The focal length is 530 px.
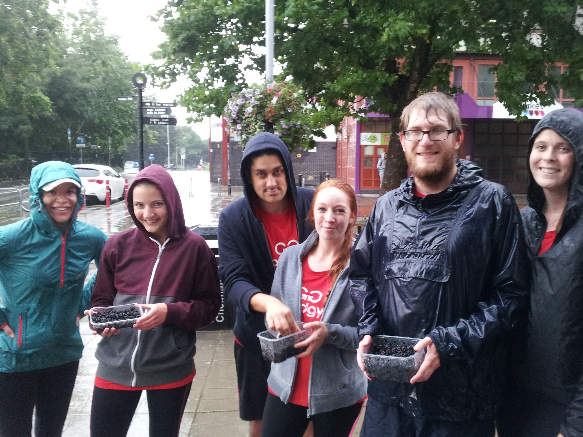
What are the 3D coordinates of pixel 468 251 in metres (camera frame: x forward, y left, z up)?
(1.78, -0.60, -0.11)

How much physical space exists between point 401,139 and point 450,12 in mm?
6170

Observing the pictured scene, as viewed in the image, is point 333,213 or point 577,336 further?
point 333,213

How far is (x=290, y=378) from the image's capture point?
91.4 inches

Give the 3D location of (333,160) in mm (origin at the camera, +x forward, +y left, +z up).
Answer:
(37432, -2987, 4087)

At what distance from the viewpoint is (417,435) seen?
6.14 feet

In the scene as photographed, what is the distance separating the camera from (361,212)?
17.8 meters

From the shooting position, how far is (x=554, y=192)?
1994 millimetres

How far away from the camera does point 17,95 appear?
28.4m

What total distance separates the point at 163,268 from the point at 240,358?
0.64 meters

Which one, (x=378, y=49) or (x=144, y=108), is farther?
(x=144, y=108)

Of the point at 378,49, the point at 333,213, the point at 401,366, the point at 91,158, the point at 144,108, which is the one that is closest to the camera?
the point at 401,366

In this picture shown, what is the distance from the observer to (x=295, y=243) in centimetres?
272

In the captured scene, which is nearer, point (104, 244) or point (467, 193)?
point (467, 193)

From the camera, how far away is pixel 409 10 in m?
7.42

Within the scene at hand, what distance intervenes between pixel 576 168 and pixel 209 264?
1698mm

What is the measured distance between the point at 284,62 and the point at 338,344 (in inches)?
331

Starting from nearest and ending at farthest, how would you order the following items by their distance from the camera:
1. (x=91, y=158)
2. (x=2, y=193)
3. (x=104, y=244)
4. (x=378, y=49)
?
(x=104, y=244), (x=378, y=49), (x=2, y=193), (x=91, y=158)

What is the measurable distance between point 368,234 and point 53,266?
1.58 meters

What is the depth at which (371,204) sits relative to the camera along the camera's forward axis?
2038cm

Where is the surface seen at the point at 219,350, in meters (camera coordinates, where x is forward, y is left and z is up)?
(5.47, 0.74, -1.36)

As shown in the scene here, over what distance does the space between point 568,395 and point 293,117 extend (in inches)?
197

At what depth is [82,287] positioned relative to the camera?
9.29ft
